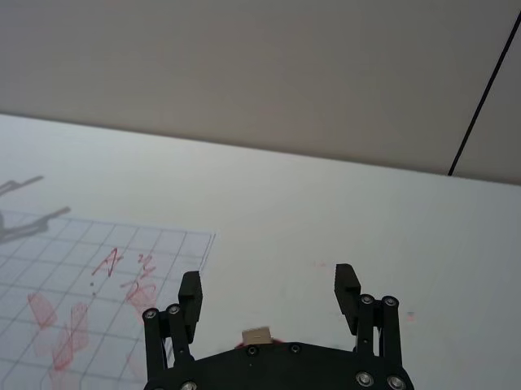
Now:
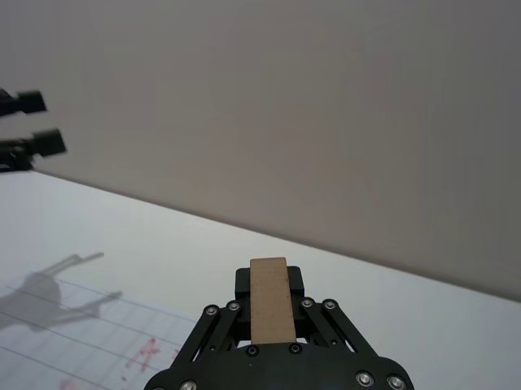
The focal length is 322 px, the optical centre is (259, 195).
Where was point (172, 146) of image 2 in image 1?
[101, 58]
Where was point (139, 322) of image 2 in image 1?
[98, 236]
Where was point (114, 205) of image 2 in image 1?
[48, 132]
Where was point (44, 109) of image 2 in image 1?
out of view
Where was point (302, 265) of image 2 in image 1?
[254, 168]
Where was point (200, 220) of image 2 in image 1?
[147, 138]
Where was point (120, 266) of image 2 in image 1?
[68, 189]
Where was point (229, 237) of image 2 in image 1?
[180, 151]
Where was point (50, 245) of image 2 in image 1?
out of view
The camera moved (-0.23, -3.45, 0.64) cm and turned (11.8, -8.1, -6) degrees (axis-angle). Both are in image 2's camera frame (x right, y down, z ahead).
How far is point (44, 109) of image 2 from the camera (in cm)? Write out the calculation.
Match in image 1: out of view, so can't triangulate
Depth ≈ 27.5 cm
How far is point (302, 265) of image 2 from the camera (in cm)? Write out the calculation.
Match in image 1: (254, 168)
Lens distortion: small
Corrected for the turn = (254, 168) rotated by (-11.8, 8.1, 6) degrees = (299, 237)
Parallax in y = 237 - 265 = -28 px
Pixels from centre = 237 - 195 = 42 px
Depth = (focal length · move down - pixels from centre · move ahead) / parallax = (322 · (-3.45) - 42 · 0.64) / (-28) = (-1110.9 - 26.88) / (-28) = -1137.78 / (-28) = 40.6 cm
